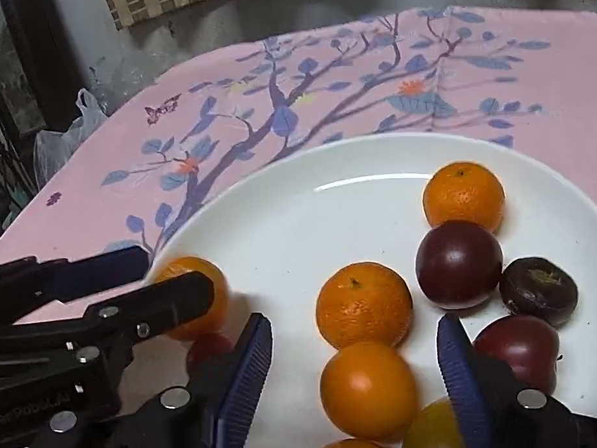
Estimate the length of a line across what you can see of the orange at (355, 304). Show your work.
Actual size: about 4.2 cm
Edge pixels: (316, 307), (411, 301)
Apparent size = sqrt((411 - 316)^2 + (307 - 301)^2) = 95 px
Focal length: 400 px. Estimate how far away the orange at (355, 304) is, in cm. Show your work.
Depth = focal length * actual size / apparent size = 400 * 4.2 / 95 = 17.7 cm
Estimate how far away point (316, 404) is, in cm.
16.7
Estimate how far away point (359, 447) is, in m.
0.118
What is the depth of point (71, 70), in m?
1.229
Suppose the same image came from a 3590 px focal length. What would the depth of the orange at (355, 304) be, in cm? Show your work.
Depth = focal length * actual size / apparent size = 3590 * 4.2 / 95 = 158.7 cm
